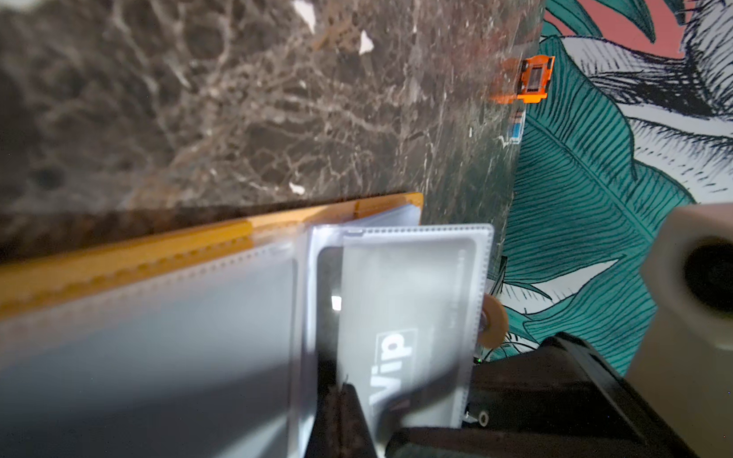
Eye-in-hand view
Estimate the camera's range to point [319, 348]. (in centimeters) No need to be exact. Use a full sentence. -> The range from the camera to point [319, 348] is 9 centimeters.
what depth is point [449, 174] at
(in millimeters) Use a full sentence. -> Relative to the camera, point [449, 174] sits at a depth of 200 millimeters.
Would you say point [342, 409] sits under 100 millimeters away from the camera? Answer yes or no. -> yes
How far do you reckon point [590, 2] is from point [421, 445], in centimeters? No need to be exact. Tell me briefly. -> Straight-line distance, point [590, 2] to point [421, 445]: 62 centimeters.
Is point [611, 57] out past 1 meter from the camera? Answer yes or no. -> no
